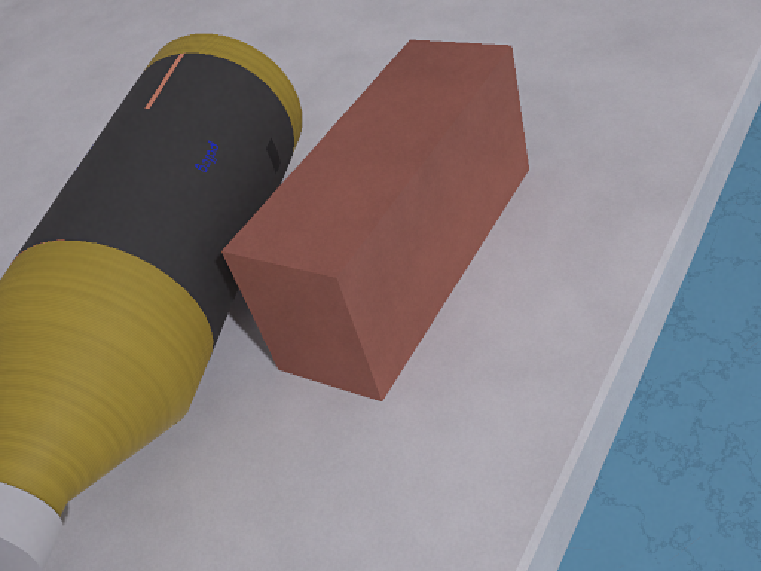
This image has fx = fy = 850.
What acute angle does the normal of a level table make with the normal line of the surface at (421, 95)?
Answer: 0 degrees
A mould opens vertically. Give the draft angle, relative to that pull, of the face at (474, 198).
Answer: 0 degrees
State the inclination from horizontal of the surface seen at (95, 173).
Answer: 6 degrees
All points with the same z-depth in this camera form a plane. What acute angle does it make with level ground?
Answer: 48 degrees
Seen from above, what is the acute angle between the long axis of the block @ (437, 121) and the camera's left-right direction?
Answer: 60 degrees
